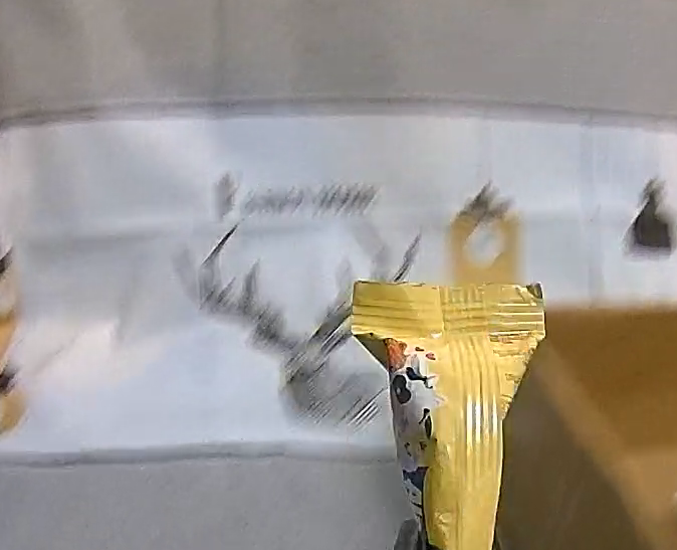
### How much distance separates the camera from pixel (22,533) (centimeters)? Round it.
37 centimeters.

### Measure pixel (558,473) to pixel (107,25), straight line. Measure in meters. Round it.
0.44 meters.

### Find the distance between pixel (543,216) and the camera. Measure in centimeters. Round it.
62 centimeters.

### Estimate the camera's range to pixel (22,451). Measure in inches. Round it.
17 inches.

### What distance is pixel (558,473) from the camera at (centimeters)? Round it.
30 centimeters.

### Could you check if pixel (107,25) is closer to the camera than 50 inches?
Yes.

